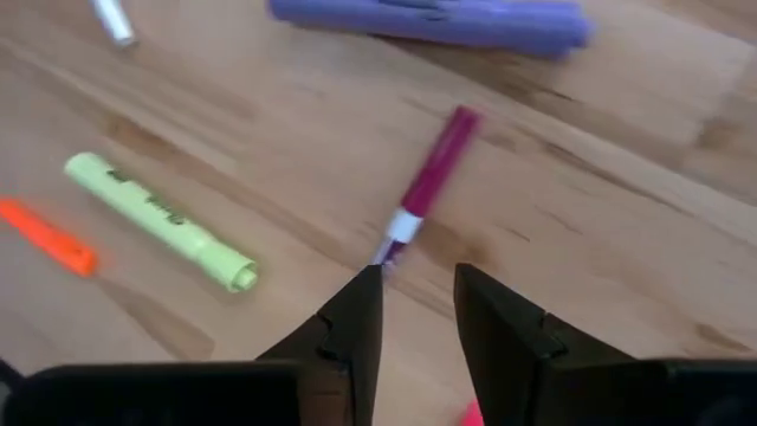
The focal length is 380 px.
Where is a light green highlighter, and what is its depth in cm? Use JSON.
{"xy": [96, 175], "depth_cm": 20.3}
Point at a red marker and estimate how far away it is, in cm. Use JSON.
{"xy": [455, 136], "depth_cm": 14.8}
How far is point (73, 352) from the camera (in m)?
0.265
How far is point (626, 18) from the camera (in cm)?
12.9
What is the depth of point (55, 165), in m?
0.233
